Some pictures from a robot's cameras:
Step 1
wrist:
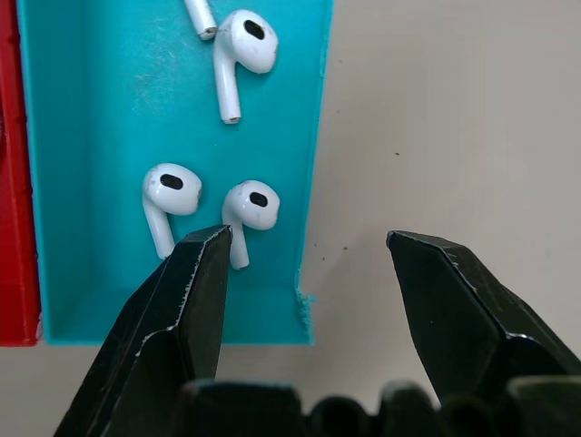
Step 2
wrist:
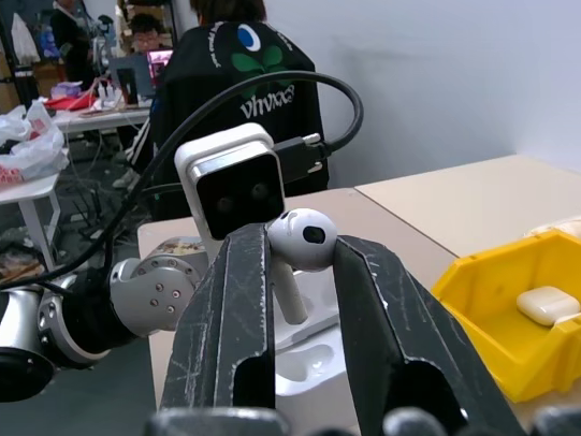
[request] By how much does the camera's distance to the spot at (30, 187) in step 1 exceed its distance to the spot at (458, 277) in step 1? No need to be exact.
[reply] around 1 inch
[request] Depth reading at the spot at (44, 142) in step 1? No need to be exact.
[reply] around 4 inches
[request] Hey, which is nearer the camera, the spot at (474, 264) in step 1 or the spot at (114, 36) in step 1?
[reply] the spot at (474, 264) in step 1
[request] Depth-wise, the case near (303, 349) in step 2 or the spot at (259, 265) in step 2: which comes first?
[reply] the spot at (259, 265) in step 2
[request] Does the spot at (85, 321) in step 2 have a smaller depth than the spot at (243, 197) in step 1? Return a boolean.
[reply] false
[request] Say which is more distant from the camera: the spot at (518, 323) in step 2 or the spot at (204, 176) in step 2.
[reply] the spot at (518, 323) in step 2
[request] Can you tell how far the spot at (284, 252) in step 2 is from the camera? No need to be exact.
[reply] around 4 inches
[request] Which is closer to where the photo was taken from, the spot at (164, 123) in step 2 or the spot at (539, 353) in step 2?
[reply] the spot at (539, 353) in step 2
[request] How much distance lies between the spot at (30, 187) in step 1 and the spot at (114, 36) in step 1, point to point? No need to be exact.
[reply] around 2 inches
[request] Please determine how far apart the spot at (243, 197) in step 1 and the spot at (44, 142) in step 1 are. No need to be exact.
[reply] around 2 inches
